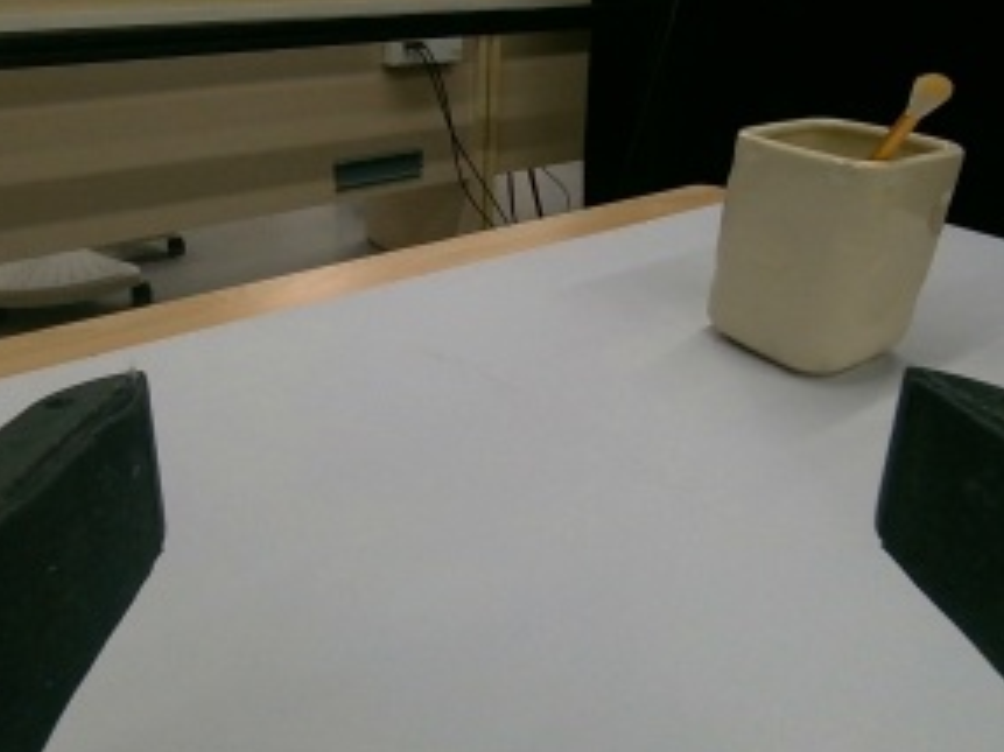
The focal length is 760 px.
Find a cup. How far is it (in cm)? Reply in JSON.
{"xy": [830, 215], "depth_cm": 33.0}
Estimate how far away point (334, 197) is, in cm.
154.6
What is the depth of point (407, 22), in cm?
117.4
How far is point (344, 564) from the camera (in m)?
0.259
